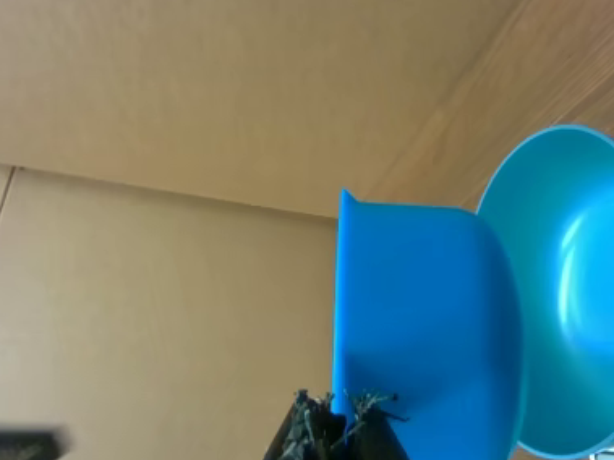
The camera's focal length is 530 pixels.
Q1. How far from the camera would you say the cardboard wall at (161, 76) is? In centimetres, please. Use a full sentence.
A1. The cardboard wall at (161, 76) is at a depth of 66 centimetres.

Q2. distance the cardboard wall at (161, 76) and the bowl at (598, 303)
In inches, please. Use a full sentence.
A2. The straight-line distance between the cardboard wall at (161, 76) and the bowl at (598, 303) is 22 inches.

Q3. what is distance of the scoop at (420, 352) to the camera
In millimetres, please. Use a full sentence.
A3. Relative to the camera, the scoop at (420, 352) sits at a depth of 97 millimetres.

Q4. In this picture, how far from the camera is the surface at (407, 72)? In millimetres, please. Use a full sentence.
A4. From the viewpoint of this photo, the surface at (407, 72) is 613 millimetres away.

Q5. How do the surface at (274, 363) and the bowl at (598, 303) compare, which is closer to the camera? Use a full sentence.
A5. Comparing the surface at (274, 363) with the bowl at (598, 303), the nearer to the camera is the bowl at (598, 303).

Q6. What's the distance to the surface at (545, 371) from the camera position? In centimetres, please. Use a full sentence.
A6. The estimated depth of the surface at (545, 371) from the camera is 31 centimetres.

